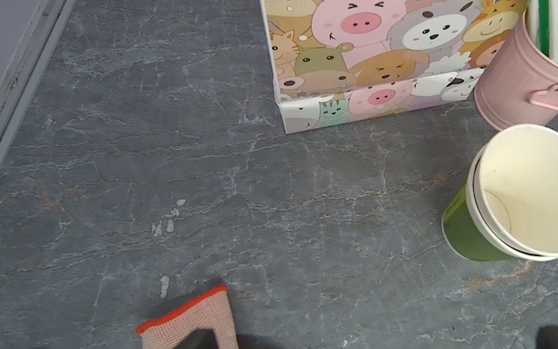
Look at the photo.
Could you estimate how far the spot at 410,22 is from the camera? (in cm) 22.5 centimeters.
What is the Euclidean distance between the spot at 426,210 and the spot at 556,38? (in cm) 18.2 centimeters.
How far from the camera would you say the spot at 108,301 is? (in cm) 34.5 centimeters.
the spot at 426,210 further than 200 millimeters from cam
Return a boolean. True
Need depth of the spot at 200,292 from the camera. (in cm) 33.7 centimeters.
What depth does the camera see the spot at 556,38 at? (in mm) 225 millimeters.
